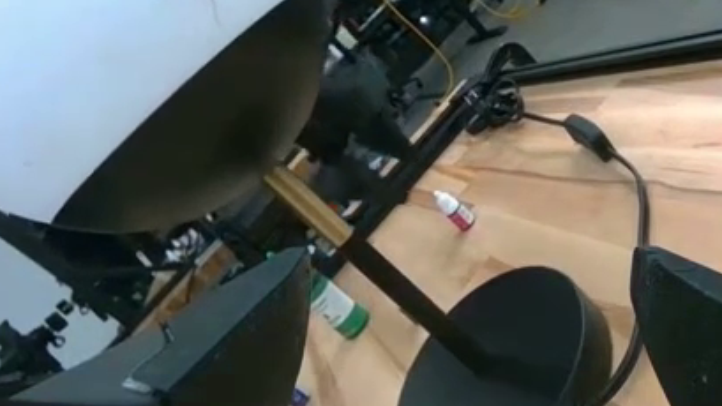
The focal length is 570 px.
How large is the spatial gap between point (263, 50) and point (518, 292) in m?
0.23

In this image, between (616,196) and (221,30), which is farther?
(616,196)

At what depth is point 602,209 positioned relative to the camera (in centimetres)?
40.9

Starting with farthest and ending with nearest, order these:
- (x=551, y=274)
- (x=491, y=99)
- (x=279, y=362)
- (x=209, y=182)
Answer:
(x=491, y=99) > (x=551, y=274) > (x=209, y=182) > (x=279, y=362)

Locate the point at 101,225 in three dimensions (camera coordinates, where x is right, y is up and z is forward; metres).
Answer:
(-0.109, -0.009, 0.257)

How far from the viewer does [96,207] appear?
0.817 feet

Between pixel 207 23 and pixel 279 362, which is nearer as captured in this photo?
pixel 279 362

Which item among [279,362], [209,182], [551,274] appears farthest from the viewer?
[551,274]

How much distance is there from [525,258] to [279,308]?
1.277 ft

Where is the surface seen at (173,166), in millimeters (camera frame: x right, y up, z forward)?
(-78, 16, 255)

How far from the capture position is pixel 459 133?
80.0cm

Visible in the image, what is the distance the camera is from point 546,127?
58.5 centimetres

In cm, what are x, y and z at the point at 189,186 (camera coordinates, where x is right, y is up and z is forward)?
(-7.5, 0.8, 26.6)

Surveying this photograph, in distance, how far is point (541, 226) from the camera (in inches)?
18.15

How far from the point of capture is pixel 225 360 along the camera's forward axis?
0.07 meters

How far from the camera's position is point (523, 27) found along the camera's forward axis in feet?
14.74

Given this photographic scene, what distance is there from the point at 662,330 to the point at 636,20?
326.1cm

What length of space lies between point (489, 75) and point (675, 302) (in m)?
0.72

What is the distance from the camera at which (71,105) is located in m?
0.23

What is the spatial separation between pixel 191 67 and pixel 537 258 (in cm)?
29.9

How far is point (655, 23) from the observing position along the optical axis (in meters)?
2.66

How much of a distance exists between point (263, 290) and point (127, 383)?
0.088 feet

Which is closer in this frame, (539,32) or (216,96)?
(216,96)
